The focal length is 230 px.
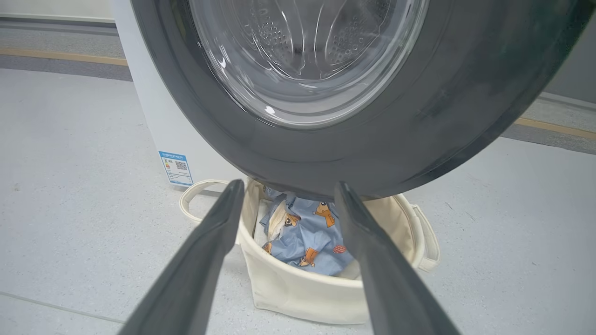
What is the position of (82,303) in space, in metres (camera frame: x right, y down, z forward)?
(-0.428, 0.279, 0.433)

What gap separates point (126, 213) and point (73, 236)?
4.73 inches

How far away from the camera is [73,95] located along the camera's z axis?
102.4cm

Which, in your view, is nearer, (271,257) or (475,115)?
(475,115)

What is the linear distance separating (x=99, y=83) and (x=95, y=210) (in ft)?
2.90

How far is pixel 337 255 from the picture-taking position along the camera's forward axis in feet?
1.28

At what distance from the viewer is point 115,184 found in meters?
0.67

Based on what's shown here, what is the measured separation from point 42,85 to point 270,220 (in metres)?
1.43

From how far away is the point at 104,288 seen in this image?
1.504ft

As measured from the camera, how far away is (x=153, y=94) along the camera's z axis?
453 mm

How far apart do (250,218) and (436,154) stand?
317 millimetres

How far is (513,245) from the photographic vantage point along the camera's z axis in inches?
25.72

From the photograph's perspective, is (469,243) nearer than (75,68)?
Yes

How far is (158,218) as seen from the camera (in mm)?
597

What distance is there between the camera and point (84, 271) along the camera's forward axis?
0.48m

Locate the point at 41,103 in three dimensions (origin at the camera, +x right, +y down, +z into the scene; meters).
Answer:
(-1.128, -0.263, 0.949)

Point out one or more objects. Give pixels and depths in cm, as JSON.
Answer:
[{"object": "blue label", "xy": [175, 169], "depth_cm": 60.2}]

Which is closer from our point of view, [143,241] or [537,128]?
[143,241]
